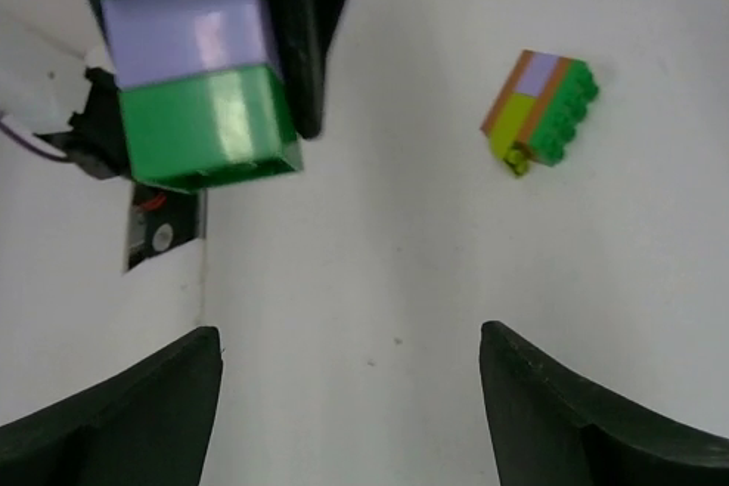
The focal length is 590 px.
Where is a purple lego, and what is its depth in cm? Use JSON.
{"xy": [179, 30], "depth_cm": 11.5}
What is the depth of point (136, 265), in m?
0.635
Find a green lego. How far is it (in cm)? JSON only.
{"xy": [217, 129], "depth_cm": 11.8}
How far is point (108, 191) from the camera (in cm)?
71.6
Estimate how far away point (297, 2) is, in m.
0.134
